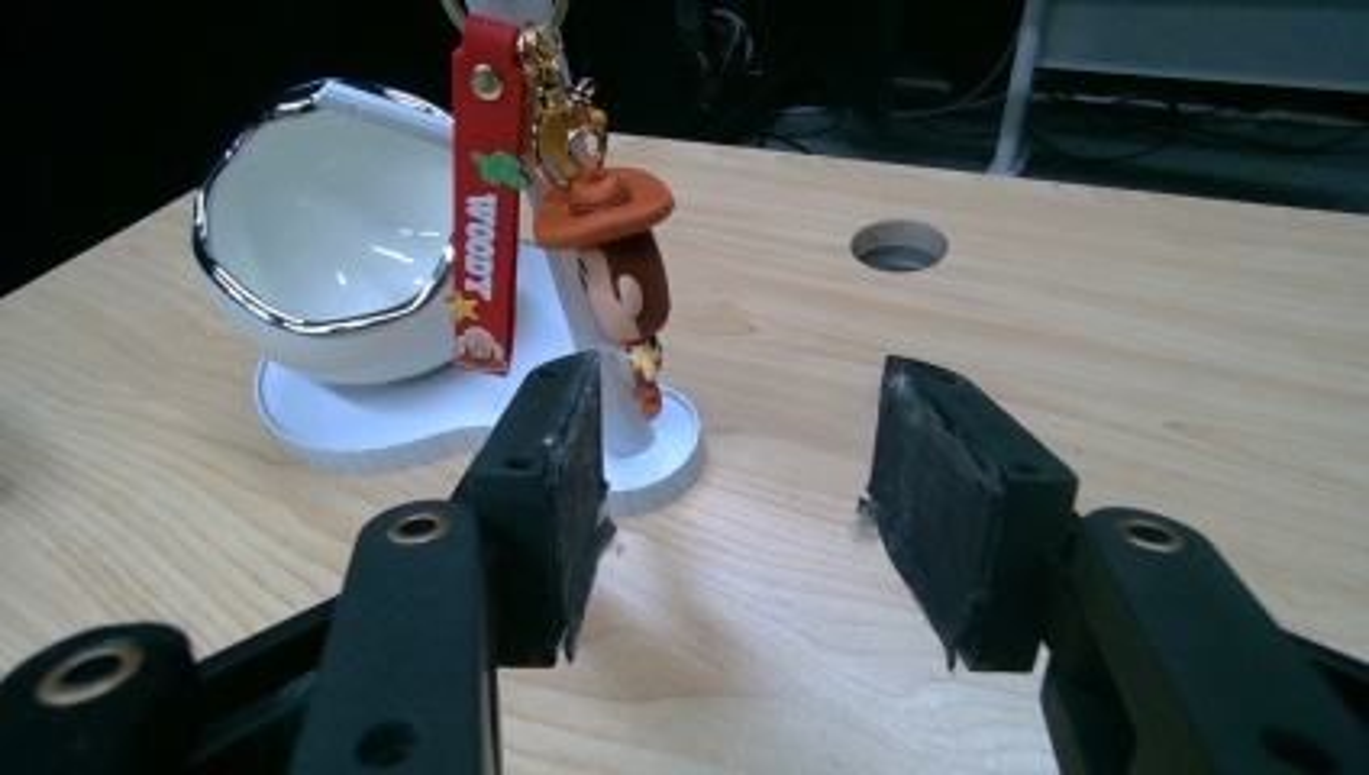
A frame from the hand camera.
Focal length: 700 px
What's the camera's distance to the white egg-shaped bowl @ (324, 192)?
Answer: It's about 33.2cm away.
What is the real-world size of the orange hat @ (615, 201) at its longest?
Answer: Probably 3.4cm.
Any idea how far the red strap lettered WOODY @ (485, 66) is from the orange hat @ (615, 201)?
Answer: Best guess: 4.2cm.
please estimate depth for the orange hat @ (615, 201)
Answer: The orange hat @ (615, 201) sits about 17.1cm away.
